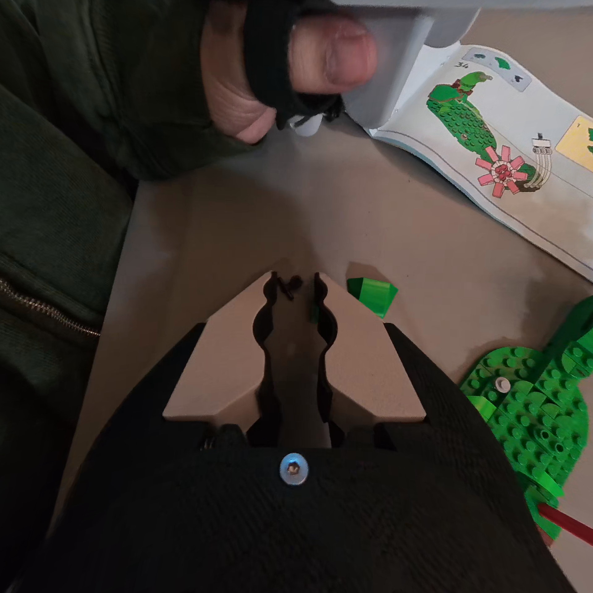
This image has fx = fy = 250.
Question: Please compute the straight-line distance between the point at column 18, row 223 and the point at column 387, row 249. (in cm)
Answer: That's roughly 18.8 cm.

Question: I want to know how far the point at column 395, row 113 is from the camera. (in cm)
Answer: 19.0 cm or so.

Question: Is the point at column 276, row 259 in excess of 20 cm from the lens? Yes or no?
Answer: no

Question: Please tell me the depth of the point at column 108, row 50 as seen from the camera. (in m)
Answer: That's 0.109 m.

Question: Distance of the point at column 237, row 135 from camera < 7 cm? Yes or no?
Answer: no

